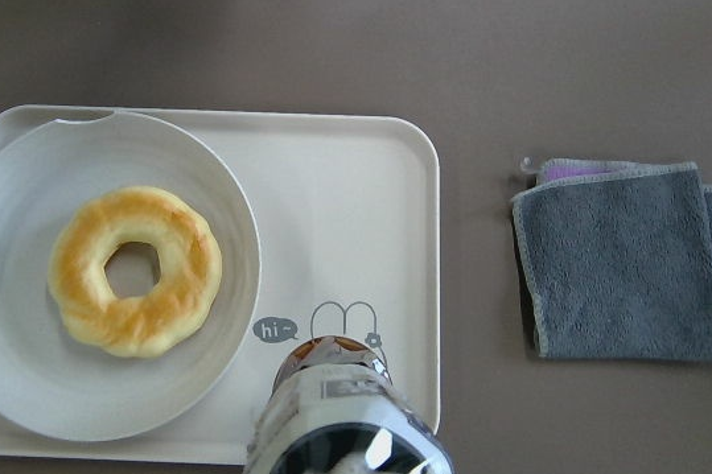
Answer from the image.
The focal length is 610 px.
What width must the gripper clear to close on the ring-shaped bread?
Roughly 10.1 centimeters.
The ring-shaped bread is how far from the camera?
Roughly 37.0 centimeters.
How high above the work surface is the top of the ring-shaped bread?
Roughly 3.5 centimeters.
